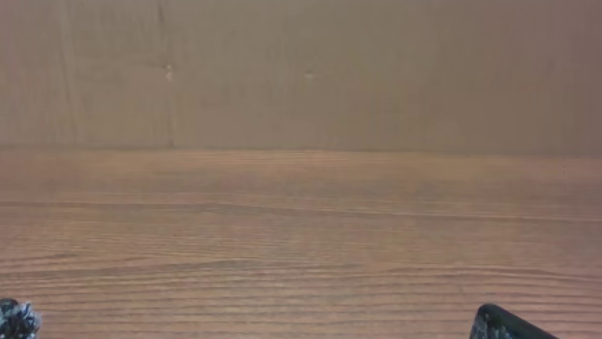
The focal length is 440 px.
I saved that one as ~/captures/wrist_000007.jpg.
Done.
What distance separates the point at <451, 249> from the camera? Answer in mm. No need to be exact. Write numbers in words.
Four hundred thirty-four millimetres

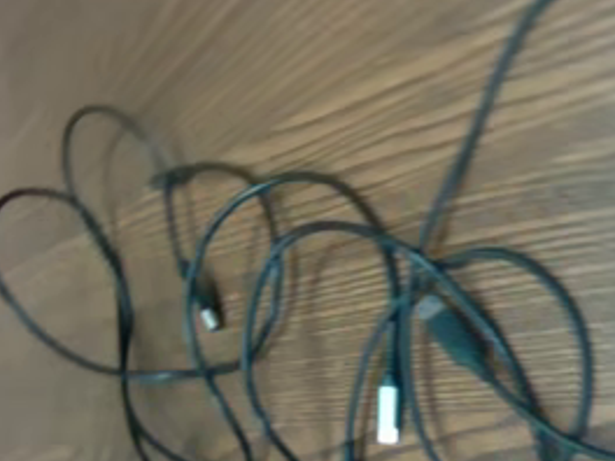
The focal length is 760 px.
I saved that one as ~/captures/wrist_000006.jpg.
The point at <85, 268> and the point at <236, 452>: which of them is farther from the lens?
The point at <85, 268>

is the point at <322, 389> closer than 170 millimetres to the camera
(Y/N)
N

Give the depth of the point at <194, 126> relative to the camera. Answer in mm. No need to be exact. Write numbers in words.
Four hundred eighty-nine millimetres

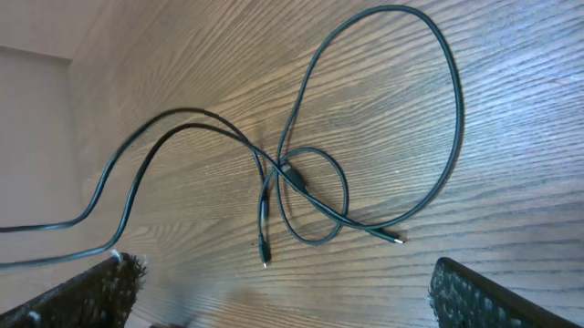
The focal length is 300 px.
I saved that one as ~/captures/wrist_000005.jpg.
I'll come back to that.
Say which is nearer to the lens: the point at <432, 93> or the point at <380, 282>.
The point at <432, 93>

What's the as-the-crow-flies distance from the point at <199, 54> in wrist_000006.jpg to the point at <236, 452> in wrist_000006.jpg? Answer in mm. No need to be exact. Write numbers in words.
Two hundred forty-three millimetres

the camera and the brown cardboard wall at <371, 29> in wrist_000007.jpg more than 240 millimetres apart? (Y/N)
Y

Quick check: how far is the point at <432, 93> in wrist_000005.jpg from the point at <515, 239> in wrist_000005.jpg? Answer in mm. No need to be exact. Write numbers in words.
One hundred nineteen millimetres

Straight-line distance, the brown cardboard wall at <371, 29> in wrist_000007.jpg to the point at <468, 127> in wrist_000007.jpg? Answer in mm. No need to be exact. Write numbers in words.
One hundred ninety-one millimetres

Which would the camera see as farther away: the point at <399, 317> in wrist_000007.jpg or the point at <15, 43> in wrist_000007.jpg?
The point at <15, 43> in wrist_000007.jpg

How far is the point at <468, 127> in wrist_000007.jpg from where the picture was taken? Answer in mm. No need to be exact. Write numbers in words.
Six hundred twenty-five millimetres

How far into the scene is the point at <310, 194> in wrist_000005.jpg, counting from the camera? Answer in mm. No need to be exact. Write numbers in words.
Three hundred seventeen millimetres

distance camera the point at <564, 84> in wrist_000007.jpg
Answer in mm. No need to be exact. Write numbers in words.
Six hundred millimetres

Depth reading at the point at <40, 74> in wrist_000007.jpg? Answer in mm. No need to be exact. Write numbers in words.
Five hundred eighty-eight millimetres

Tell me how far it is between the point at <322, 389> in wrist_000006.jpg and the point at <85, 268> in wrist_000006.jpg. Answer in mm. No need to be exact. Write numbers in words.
Two hundred eighty-six millimetres

